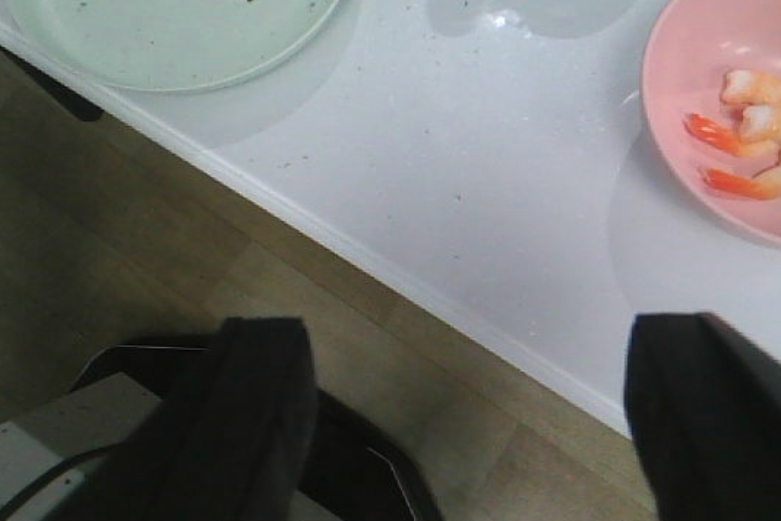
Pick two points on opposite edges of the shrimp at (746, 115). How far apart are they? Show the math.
Actual size ≈ 6.2 cm
Edges: (732, 71), (774, 196)
Size in the image = sqrt((774 - 732)^2 + (196 - 71)^2) = 132 px
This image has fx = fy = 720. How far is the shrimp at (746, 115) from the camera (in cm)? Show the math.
Distance from the camera = focal length * actual size / size in the image = 720 * 6.2 / 132 = 33.8 cm
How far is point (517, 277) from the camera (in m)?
0.34
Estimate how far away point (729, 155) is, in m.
0.34
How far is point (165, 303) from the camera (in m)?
1.13
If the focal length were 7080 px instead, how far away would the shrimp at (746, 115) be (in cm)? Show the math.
Distance from the camera = focal length * actual size / size in the image = 7080 * 6.2 / 132 = 332.5 cm
